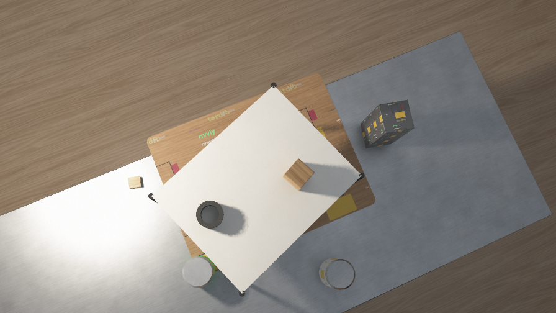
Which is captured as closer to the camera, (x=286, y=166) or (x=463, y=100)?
(x=286, y=166)

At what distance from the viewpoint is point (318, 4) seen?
245.4 cm

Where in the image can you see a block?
(134,182)

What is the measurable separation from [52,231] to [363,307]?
1344mm

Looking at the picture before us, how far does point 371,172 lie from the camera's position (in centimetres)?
146.2

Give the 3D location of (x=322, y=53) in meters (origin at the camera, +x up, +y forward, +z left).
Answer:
(0.463, 2.414, -0.203)

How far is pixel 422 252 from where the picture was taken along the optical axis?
4.708 ft

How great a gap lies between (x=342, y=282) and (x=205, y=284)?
331 mm

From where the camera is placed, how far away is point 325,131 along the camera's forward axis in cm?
147.0

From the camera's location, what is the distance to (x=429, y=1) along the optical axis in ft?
8.200

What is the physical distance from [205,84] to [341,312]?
1.293 meters

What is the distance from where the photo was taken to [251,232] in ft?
3.131

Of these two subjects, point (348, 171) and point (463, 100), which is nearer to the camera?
point (348, 171)

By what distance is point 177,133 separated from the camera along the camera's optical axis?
1438 millimetres

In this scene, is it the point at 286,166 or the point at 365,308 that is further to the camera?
the point at 365,308

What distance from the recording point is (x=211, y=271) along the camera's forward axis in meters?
1.275

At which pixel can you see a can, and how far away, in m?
[198,271], 1.273 m

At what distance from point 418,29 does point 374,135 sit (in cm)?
128.7

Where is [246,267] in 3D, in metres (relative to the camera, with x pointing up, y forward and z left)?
(-0.196, 0.943, 0.055)

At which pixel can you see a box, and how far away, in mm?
[386, 123], 1284 mm
